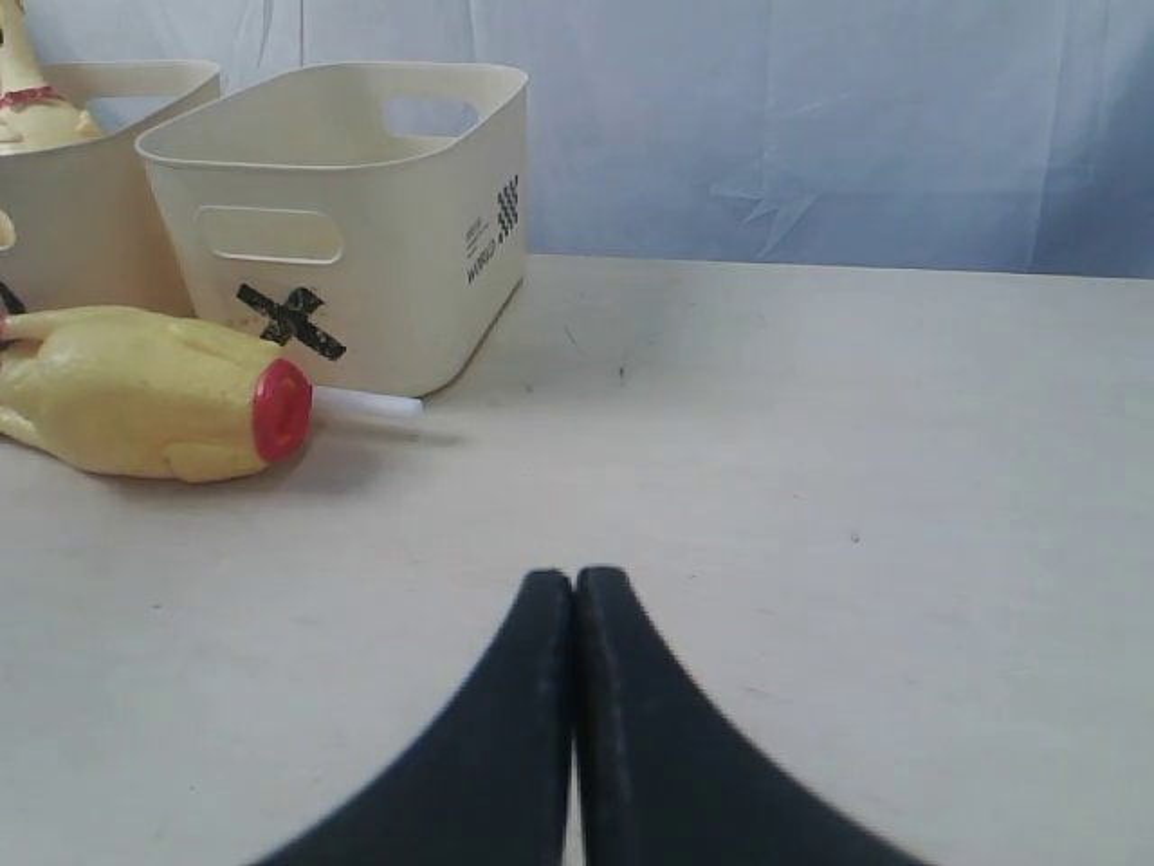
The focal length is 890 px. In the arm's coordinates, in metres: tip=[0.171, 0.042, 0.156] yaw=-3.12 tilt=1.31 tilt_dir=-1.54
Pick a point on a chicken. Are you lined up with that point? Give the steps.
Chicken: at (114, 388)
Where the gripper would land, going straight down: below the image
Error right in the image ≈ -0.211 m
Error up in the image ≈ 0.260 m
Image right, in the arm's axes = (cos(yaw), sin(yaw)) = (cos(-3.12), sin(-3.12)) = (-1.000, -0.022)
Image up, in the arm's axes = (-sin(yaw), cos(yaw)) = (0.022, -1.000)
Move = error right × image right + error up × image up = -0.211 × (-1.000, -0.022) + 0.260 × (0.022, -1.000) = (0.217, -0.255) m
New position = tip + move = (0.171, 0.042) + (0.217, -0.255) = (0.388, -0.213) m
Length of the move = √(0.217² + (-0.255)²) = 0.335 m
Lined up (within 0.02 m)? 0.335 ≥ 0.02, so no
